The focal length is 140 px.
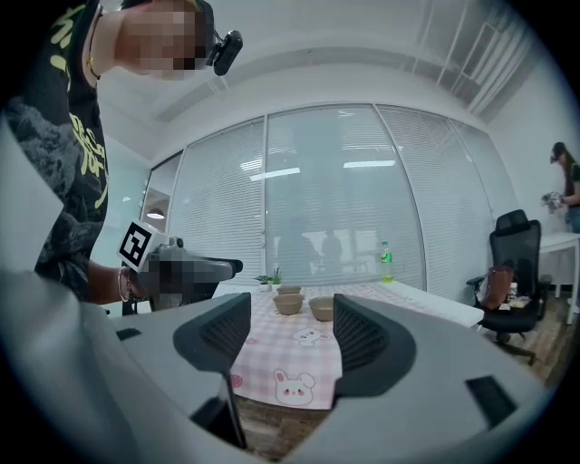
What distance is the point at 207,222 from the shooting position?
1.043 m

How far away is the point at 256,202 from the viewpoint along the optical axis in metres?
0.986

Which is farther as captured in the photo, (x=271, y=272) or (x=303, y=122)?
(x=303, y=122)

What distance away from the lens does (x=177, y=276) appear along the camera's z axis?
14.2 cm

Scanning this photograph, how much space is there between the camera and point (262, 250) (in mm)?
892

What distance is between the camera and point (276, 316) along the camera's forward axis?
1.361 feet

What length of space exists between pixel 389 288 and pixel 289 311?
514mm

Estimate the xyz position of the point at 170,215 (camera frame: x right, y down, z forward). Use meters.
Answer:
(-1.249, -0.152, 1.151)

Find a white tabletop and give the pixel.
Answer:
(434, 305)

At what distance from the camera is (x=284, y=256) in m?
0.892

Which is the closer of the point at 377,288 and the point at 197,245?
the point at 377,288

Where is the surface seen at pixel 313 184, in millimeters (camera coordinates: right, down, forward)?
(158, -323, 935)

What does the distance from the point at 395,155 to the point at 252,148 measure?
1205 millimetres

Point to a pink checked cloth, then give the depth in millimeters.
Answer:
(292, 355), 222 millimeters

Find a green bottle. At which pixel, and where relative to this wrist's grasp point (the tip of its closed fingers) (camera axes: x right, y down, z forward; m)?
(387, 262), offset (0.559, 0.133, 0.569)

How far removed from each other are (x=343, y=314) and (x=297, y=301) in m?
0.436

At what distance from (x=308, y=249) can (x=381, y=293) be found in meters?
0.484

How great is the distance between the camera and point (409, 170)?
0.788 m

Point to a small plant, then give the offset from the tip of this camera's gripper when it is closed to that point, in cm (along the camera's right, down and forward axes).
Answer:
(275, 281), offset (-8.1, 23.5, 62.6)

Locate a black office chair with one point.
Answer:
(507, 267)

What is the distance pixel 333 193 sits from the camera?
0.896 meters
